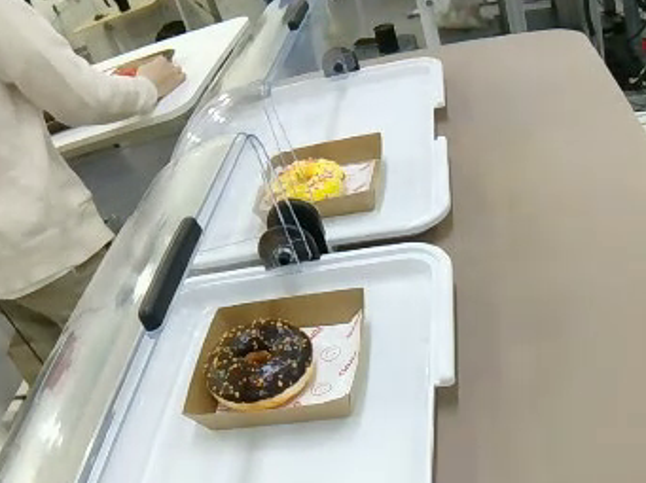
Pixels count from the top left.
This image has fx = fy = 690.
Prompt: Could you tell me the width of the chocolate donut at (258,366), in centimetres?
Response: 9.1 centimetres

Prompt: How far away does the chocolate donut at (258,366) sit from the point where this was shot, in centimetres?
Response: 56.2 centimetres

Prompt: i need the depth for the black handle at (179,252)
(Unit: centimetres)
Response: 40.0 centimetres

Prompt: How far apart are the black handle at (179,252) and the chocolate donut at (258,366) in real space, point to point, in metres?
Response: 0.180 metres

